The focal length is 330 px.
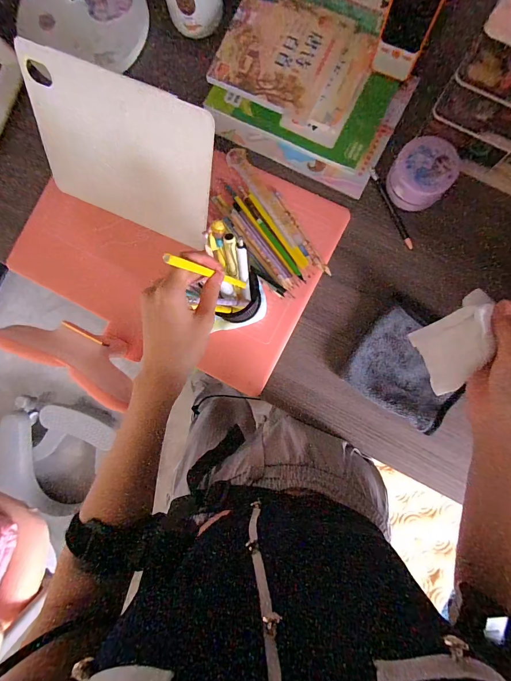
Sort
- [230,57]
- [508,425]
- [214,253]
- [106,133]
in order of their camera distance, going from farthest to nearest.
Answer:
[230,57]
[106,133]
[214,253]
[508,425]

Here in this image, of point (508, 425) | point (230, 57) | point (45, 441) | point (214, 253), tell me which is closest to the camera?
point (508, 425)

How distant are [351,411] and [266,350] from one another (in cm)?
15.6

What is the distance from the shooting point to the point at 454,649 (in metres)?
0.16

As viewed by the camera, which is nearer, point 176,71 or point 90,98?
point 90,98

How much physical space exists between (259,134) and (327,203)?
6.00 inches

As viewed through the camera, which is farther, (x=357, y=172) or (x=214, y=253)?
(x=357, y=172)

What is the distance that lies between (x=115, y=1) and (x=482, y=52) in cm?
57.2

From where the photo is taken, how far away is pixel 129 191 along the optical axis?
496 millimetres

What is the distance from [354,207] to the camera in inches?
19.85

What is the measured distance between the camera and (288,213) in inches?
19.68

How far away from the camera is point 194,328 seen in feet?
0.92

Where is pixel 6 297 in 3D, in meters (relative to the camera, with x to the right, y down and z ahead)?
(-1.000, -0.175, 1.306)

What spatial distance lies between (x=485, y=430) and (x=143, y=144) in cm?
51.0

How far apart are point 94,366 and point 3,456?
1.06 m

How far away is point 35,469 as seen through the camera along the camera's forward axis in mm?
1169

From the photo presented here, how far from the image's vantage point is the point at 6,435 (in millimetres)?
1149

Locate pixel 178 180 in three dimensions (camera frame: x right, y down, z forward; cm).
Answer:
(-10.4, -21.7, 44.2)

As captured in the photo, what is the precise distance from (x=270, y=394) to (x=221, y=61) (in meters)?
0.51

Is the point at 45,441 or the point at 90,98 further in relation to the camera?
the point at 45,441

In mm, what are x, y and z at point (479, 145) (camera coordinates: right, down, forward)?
(300, -262, 437)

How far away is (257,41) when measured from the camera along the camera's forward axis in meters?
0.48

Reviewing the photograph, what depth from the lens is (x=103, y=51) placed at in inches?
22.14
